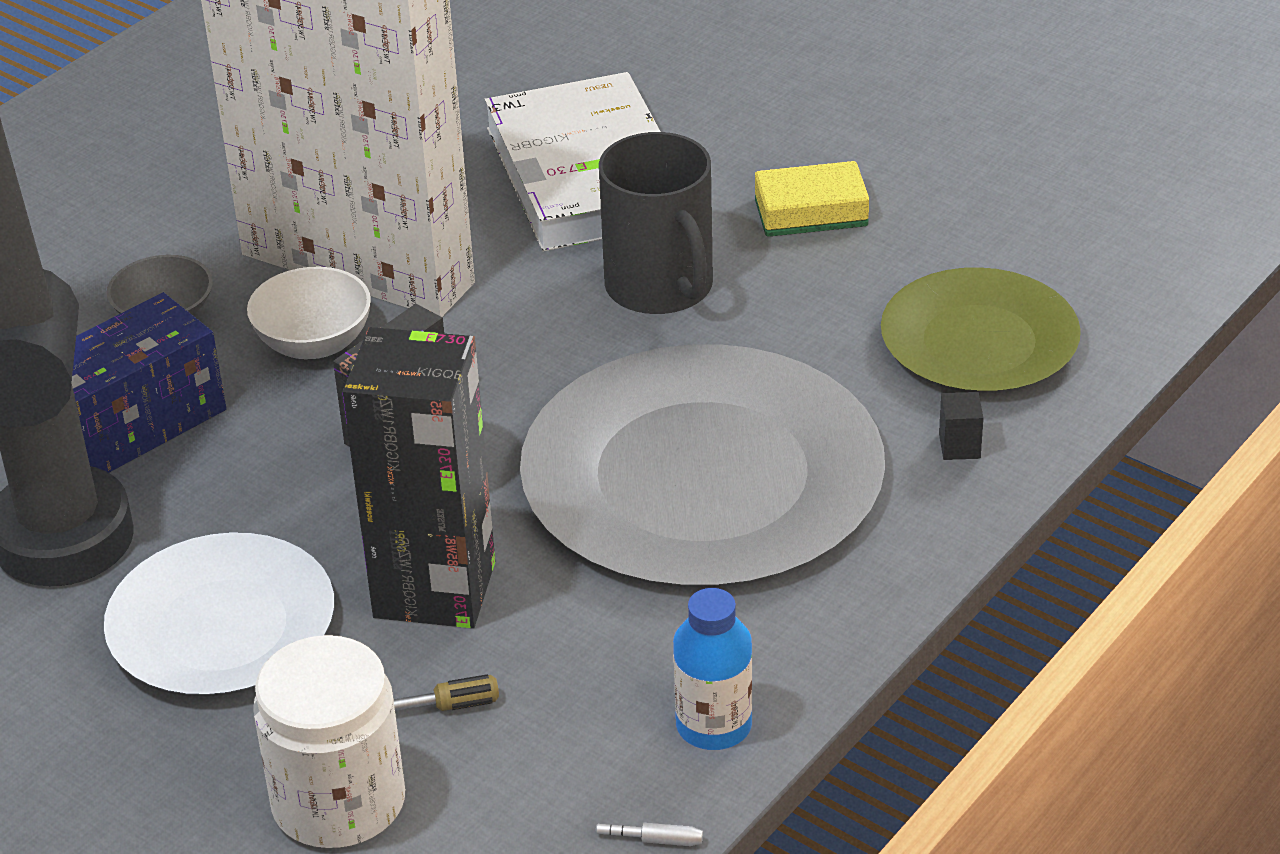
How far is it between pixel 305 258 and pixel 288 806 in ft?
1.971

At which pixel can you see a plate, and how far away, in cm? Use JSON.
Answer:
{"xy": [980, 328], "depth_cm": 204.5}

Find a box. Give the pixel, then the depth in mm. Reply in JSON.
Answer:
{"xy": [144, 380], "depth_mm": 1932}

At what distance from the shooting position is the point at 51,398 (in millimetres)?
1759

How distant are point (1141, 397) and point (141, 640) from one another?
0.759 metres

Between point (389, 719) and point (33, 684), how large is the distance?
30.1 centimetres

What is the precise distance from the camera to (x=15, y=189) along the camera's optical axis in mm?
1692

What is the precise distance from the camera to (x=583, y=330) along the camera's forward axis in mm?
2065

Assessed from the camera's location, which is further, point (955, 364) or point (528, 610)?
point (955, 364)

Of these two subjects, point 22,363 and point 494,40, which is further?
point 494,40

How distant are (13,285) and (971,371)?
72.3 centimetres

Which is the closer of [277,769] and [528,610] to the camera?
[277,769]

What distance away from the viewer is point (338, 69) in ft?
6.462

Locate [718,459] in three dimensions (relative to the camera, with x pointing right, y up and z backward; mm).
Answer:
(58, -24, -1937)

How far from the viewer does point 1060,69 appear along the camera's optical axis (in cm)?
232.6

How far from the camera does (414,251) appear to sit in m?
2.049

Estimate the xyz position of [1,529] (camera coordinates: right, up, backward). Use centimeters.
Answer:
(-45.0, -7.2, -185.7)

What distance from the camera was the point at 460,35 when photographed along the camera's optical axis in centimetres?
240.0

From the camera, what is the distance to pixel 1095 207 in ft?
7.112
